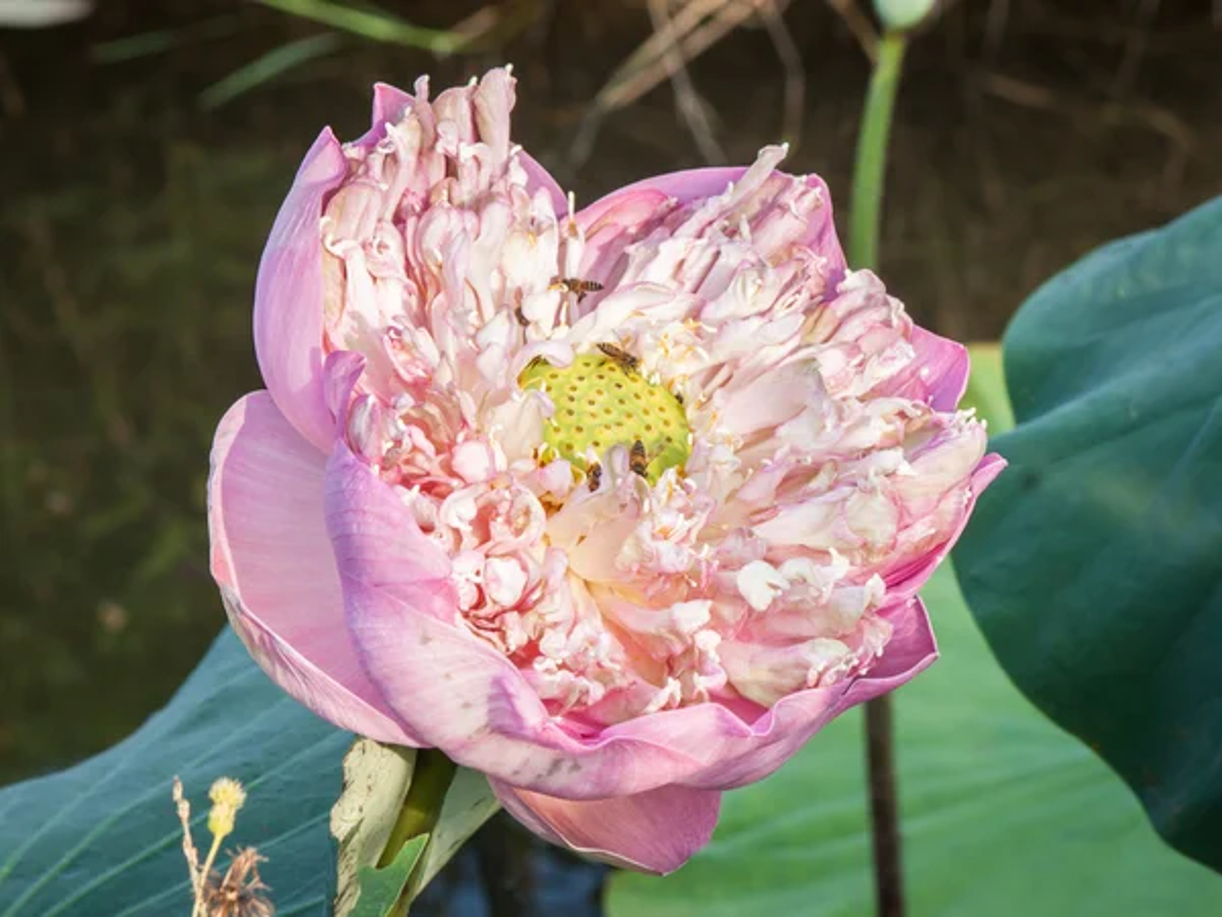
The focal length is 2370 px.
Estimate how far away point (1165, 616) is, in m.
0.605
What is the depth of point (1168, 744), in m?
0.603
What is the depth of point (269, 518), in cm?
46.3
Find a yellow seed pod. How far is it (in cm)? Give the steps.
Pixel: (609, 412)
Endpoints: (520, 378), (689, 447)
Apparent span = sqrt((689 - 520)**2 + (447 - 378)**2) = 183 px
Actual span ~ 3.9 cm
Distance from the camera = focal length * actual span / apparent span = 2370 * 3.9 / 183 = 50.5 cm
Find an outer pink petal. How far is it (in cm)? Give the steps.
Pixel: (510, 712)
Endpoints: (345, 602), (791, 754)
Apparent span = sqrt((791 - 345)**2 + (754 - 602)**2) = 471 px
Actual span ~ 8.5 cm
Distance from the camera = focal length * actual span / apparent span = 2370 * 8.5 / 471 = 42.8 cm
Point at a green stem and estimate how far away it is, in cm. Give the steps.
Pixel: (874, 151)
Endpoints: (858, 267), (891, 33)
Apparent span = sqrt((891 - 858)**2 + (267 - 33)**2) = 236 px
Actual span ~ 6.8 cm
Distance from the camera = focal length * actual span / apparent span = 2370 * 6.8 / 236 = 68.3 cm
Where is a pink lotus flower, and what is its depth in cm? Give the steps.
Pixel: (583, 473)
Endpoints: (259, 296), (931, 657)
Apparent span = sqrt((931 - 259)**2 + (657 - 296)**2) = 763 px
Actual span ~ 15.0 cm
Distance from the camera = focal length * actual span / apparent span = 2370 * 15.0 / 763 = 46.6 cm
